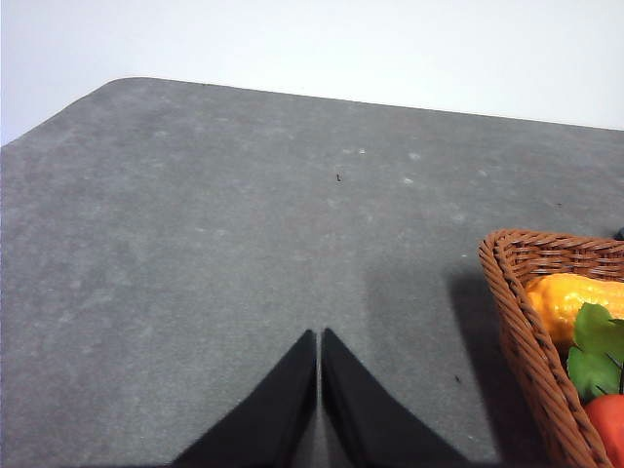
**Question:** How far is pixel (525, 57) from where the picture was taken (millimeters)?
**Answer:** 692

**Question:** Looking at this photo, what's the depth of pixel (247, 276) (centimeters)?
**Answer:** 33.0

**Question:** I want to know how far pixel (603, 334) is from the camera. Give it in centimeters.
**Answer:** 22.1

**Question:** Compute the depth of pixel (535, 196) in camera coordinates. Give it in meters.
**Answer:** 0.500

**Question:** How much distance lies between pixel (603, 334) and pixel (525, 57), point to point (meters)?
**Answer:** 0.598

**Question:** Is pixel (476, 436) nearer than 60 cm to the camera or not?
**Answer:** Yes.

